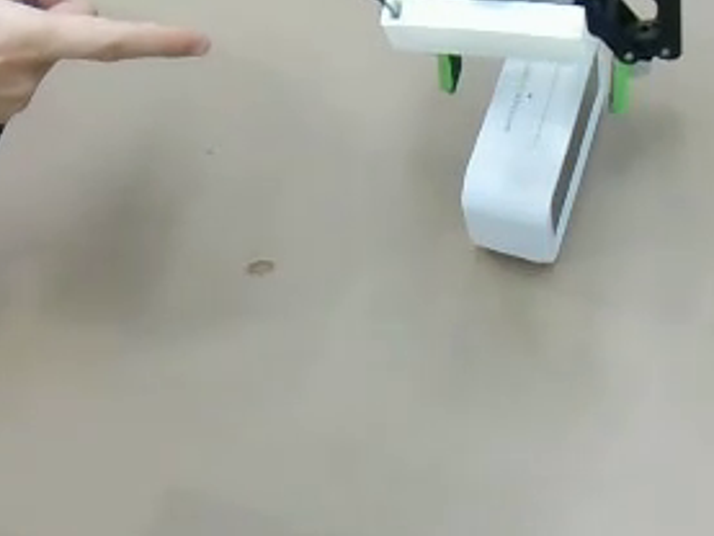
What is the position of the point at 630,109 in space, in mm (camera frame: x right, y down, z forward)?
(171, -101, 563)

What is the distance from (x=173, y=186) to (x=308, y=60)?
12.7cm

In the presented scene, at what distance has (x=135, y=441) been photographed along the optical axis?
0.531 m

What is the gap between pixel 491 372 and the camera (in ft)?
1.663

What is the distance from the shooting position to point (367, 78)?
61.3 cm

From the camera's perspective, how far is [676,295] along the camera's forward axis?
50.4 centimetres

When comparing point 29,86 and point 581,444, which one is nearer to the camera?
point 29,86

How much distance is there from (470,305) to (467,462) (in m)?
0.091

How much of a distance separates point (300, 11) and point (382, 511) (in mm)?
361

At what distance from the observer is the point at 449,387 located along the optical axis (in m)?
0.508

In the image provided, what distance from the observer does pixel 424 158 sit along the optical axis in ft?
1.891

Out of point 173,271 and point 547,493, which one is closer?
point 547,493

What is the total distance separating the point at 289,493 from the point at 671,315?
0.767ft

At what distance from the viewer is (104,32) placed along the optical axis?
404 millimetres

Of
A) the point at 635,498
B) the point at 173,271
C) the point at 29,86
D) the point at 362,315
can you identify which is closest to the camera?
the point at 29,86

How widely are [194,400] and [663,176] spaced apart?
0.309 metres

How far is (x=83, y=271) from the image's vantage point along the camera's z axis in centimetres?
59.3

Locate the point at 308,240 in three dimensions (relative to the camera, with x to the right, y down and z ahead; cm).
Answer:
(-3.0, -1.7, 56.8)

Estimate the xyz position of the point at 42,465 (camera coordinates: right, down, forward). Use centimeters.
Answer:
(-19.2, 11.9, 53.7)

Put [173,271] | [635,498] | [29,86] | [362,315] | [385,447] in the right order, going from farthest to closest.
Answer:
[173,271], [362,315], [385,447], [635,498], [29,86]

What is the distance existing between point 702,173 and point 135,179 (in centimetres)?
36.6

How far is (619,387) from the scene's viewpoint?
48.8 cm

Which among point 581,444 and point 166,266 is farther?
point 166,266
